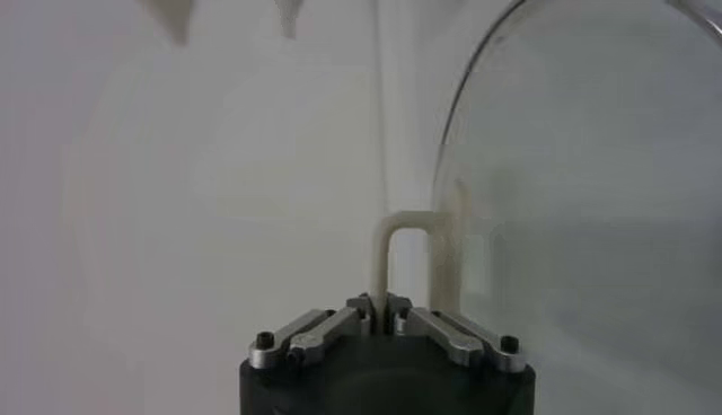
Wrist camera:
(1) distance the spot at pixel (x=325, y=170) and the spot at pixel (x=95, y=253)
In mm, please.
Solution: about 320 millimeters
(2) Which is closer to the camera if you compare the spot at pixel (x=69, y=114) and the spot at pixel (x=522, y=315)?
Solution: the spot at pixel (x=522, y=315)
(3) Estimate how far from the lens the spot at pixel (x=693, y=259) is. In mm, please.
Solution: about 126 millimeters
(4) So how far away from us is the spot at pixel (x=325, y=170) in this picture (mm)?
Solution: about 524 millimeters
